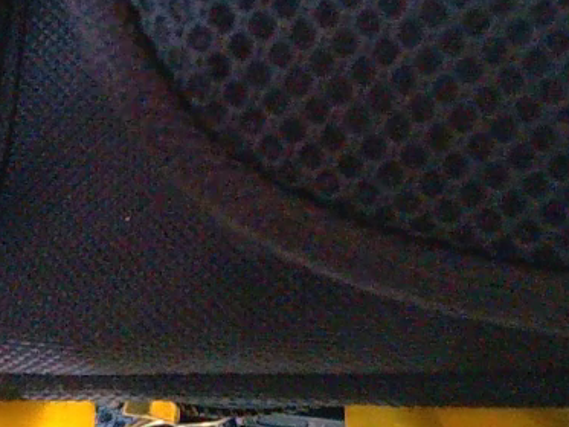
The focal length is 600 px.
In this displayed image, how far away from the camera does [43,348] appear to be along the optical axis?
0.063 m

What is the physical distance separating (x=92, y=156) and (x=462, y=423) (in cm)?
5.1

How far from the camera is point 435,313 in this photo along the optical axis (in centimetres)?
6.5

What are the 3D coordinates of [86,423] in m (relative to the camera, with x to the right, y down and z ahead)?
(-0.029, 0.030, 0.086)

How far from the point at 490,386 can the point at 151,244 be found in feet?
0.121

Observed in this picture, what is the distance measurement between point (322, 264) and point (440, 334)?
0.053 ft

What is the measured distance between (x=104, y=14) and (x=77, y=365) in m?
0.036

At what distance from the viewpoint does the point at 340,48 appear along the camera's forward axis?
53 mm

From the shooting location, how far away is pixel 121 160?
0.202ft

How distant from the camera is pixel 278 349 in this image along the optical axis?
6.5cm

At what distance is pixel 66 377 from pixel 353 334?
0.101 feet

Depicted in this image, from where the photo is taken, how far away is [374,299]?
64mm

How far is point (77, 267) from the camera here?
0.063m

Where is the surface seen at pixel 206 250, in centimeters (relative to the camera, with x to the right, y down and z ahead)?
(-0.8, 0.4, 6.3)

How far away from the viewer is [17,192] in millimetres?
62

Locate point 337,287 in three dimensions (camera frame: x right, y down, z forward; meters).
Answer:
(0.005, 0.007, 0.064)

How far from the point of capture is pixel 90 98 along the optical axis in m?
0.060
